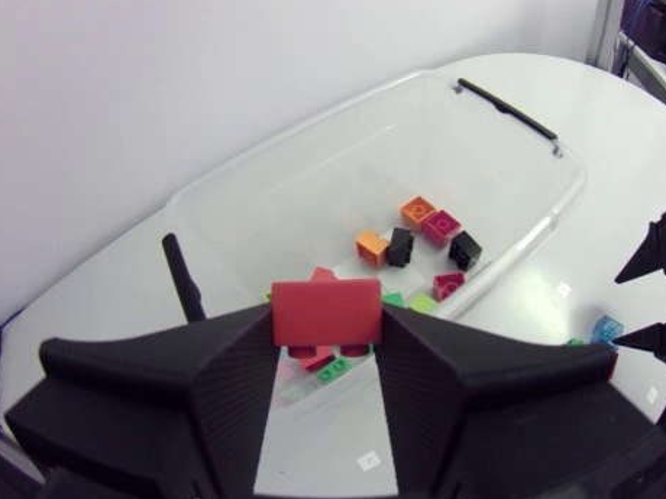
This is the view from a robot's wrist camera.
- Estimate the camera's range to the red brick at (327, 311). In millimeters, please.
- Estimated at 98 mm.
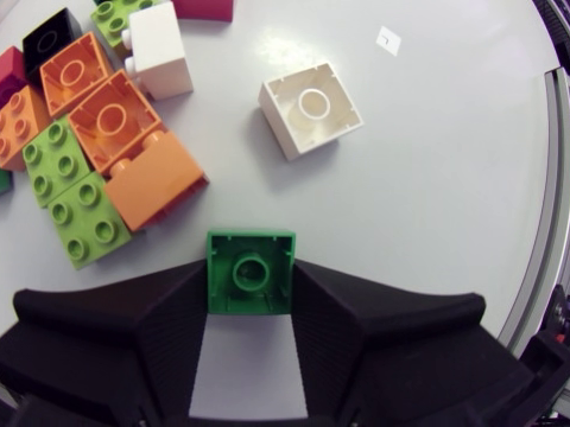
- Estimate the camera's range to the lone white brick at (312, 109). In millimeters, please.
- Estimated at 103 mm.
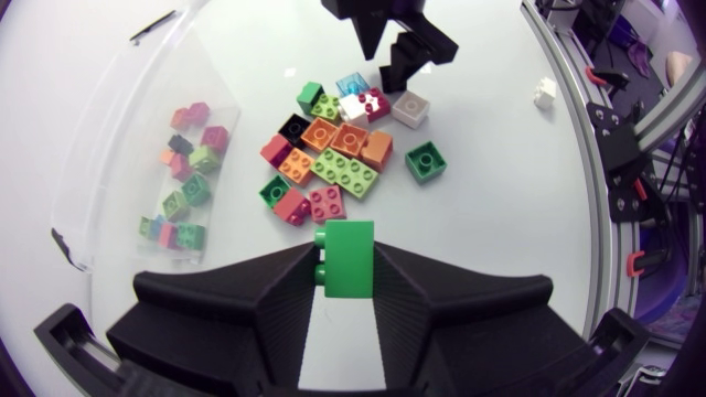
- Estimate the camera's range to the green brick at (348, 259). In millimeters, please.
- Estimated at 97 mm.
